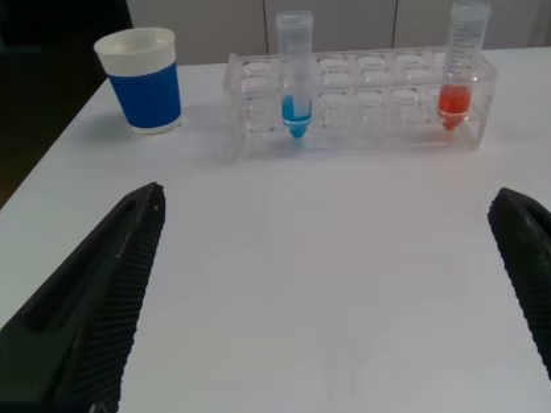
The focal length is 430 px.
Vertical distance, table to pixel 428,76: 6.0 centimeters.
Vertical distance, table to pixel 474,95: 4.7 centimeters.
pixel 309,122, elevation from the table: 3.1 centimeters.
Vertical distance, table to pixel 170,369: 0.0 centimeters.
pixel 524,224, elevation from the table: 15.6 centimeters.
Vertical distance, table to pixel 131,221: 16.4 centimeters.
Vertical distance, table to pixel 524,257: 15.0 centimeters.
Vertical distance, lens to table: 22.7 centimeters.
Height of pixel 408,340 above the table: 0.0 centimeters.
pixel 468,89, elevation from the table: 5.6 centimeters.
